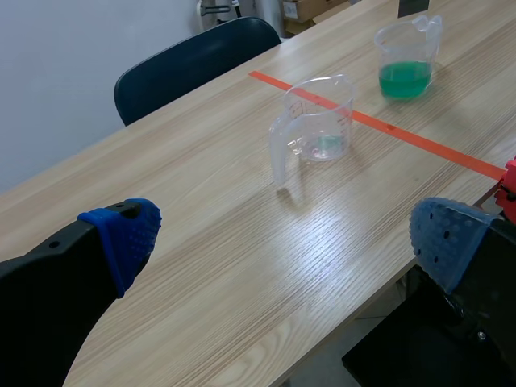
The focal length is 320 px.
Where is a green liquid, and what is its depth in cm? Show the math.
Pixel: (404, 80)
Endpoints: (405, 62), (405, 97)
Size in the image = 97 - 62 = 35 px
Real size ~ 5.3 cm
Distance = focal length * real size / size in the image = 320 * 5.3 / 35 = 48.5 cm
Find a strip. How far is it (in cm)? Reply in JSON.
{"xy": [484, 168], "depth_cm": 36.2}
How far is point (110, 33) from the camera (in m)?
1.153
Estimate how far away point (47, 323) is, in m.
0.070
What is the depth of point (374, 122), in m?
0.470
